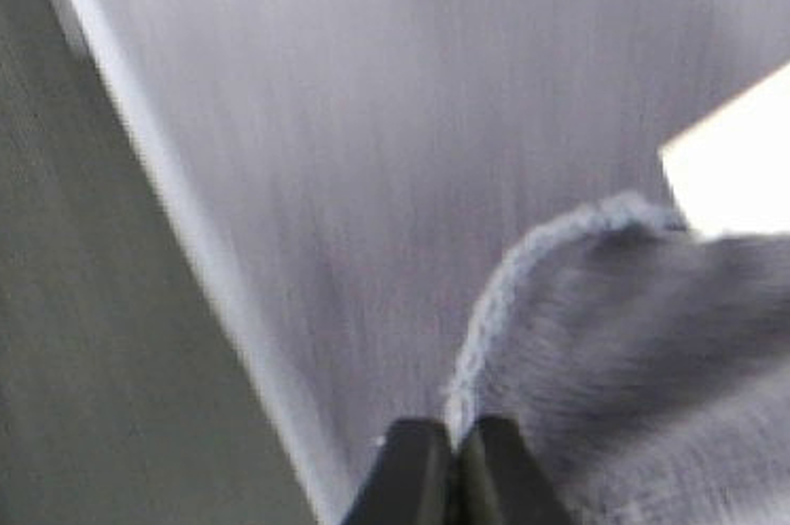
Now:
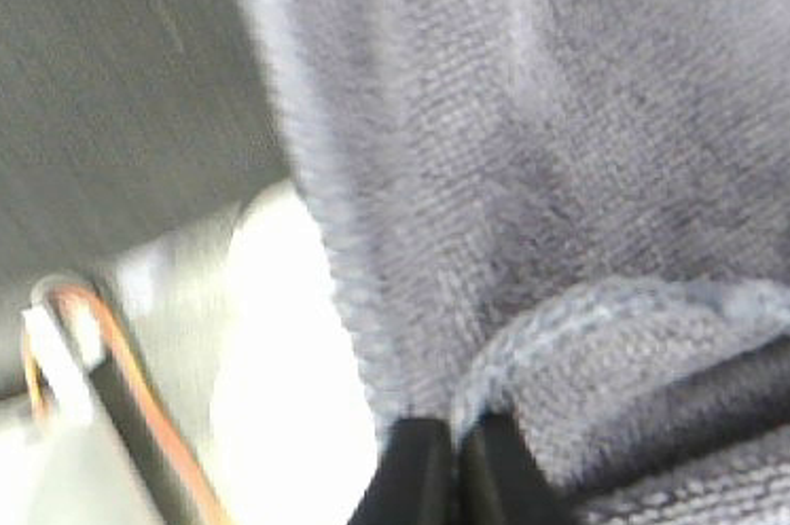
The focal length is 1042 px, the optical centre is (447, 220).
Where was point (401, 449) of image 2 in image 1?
on the gripper
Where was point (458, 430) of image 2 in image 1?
on the gripper
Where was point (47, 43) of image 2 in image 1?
out of view
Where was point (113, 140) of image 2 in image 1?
out of view
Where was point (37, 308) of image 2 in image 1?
out of view
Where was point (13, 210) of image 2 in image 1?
out of view
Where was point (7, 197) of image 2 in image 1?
out of view
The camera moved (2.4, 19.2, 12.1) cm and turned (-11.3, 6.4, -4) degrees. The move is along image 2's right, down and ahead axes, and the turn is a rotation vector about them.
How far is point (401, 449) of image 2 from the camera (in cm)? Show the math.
Same point in image 1: it moves with the camera, so can't triangulate
Estimated depth: about 10.6 cm
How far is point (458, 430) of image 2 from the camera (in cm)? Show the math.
Same point in image 1: it moves with the camera, so can't triangulate
Estimated depth: about 11.2 cm
